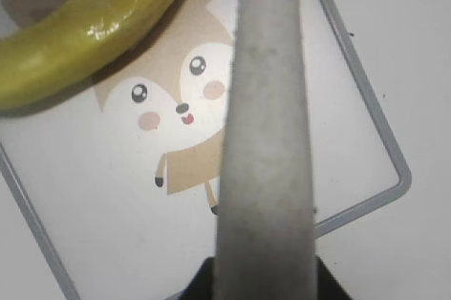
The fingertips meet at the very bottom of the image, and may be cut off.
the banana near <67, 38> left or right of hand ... Left.
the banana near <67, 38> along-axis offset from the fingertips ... 16.3 centimeters.
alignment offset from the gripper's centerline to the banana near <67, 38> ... 10.0 centimeters left and 4.6 centimeters up.
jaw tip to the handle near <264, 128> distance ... 5.7 centimeters.
